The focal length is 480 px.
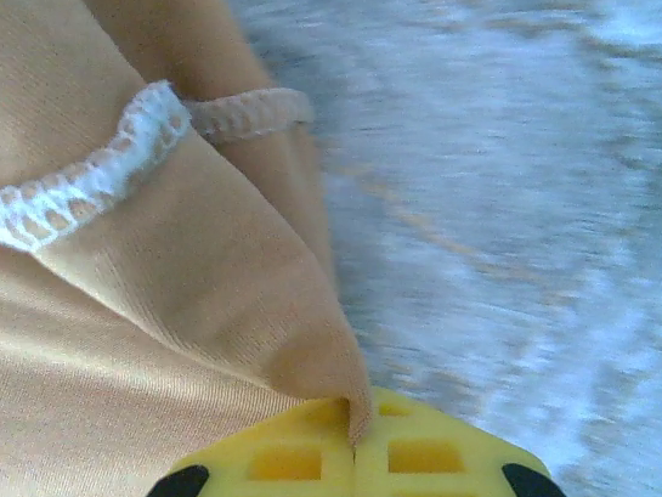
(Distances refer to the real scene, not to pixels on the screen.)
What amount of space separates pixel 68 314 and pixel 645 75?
13.7cm

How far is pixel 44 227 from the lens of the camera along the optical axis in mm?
72

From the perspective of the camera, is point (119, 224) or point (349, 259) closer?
point (119, 224)

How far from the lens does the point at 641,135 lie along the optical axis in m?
0.109

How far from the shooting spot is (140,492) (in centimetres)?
11.6

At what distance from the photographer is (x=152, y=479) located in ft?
0.378

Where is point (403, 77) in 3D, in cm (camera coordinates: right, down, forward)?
(1.5, -3.6, 9.9)

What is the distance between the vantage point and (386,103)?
0.329ft

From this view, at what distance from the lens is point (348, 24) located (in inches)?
3.73

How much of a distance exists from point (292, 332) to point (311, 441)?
17 millimetres

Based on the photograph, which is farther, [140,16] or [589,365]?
[589,365]

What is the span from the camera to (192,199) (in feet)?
0.250

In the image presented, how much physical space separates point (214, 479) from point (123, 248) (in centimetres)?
3.6

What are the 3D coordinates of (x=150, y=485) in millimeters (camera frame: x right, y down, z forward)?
(-43, 57, 116)

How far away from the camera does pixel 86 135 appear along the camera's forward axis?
71mm

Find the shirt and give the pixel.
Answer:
(106, 308)

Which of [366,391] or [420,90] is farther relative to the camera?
[420,90]

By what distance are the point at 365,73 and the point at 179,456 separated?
0.096 meters
